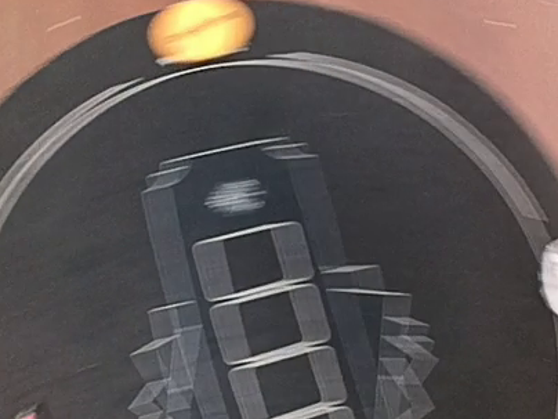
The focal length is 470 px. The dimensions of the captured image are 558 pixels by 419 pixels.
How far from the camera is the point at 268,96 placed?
281 millimetres

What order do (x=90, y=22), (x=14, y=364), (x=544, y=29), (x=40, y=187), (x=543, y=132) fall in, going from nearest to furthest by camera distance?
1. (x=14, y=364)
2. (x=40, y=187)
3. (x=90, y=22)
4. (x=543, y=132)
5. (x=544, y=29)

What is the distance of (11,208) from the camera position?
0.800 ft

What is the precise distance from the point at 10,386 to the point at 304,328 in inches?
6.72

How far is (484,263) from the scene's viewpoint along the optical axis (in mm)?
273

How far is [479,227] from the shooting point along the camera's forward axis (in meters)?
0.279

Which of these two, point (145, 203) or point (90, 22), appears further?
point (90, 22)

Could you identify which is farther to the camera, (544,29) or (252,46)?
(544,29)

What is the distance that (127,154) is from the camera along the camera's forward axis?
261 millimetres

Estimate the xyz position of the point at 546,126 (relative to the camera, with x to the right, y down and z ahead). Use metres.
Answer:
(0.201, -0.066, 0.312)

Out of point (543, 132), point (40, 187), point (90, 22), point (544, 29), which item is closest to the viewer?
point (40, 187)

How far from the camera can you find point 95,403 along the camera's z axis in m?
0.224

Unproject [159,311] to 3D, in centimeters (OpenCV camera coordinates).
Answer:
(-6.5, 5.4, 24.2)

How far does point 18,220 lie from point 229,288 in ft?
0.425

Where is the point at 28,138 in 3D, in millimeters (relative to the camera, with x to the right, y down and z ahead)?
(-152, -43, 255)

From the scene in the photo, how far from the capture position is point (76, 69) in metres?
0.270

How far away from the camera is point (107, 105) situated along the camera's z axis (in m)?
0.266

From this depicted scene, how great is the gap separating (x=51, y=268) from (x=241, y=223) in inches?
4.35

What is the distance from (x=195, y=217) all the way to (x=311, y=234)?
0.215 ft

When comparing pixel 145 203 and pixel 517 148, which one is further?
pixel 517 148

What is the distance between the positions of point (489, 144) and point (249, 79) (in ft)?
0.545

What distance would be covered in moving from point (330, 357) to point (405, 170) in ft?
0.398

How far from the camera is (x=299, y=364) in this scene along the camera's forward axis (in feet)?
0.801
